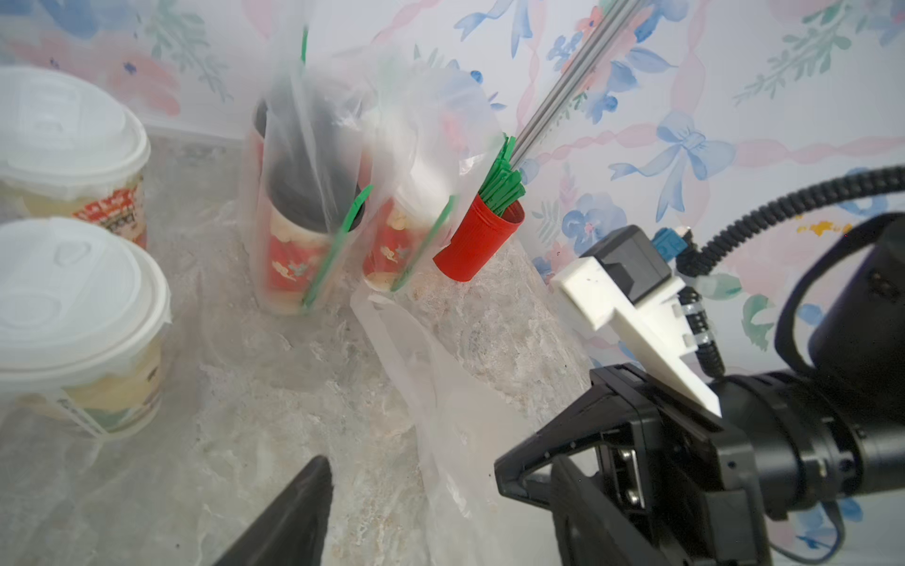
1. Estimate how much forward motion is left before the fingertips come level with the white lid at (x=73, y=140). Report lengths in centimeters. Number only.
15.7
2. Should the hand be moved left or right to match up with the white lid at (x=73, y=140)?
left
